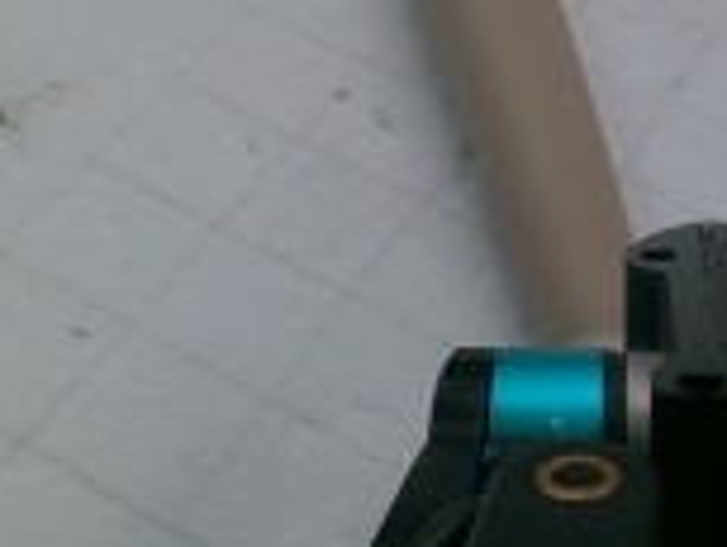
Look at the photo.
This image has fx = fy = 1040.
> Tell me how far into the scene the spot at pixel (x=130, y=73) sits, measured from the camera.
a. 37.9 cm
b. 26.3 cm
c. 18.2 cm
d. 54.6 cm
c
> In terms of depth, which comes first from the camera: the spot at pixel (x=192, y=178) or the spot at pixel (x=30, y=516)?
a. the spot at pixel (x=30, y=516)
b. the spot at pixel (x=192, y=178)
a
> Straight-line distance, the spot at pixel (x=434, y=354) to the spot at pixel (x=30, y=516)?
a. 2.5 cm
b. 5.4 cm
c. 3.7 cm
b
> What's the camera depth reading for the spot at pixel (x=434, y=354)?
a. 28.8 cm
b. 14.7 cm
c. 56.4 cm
b
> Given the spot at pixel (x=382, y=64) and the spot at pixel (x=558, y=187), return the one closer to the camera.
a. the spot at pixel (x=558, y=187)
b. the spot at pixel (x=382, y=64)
a
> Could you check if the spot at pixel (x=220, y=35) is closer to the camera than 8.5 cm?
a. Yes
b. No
b
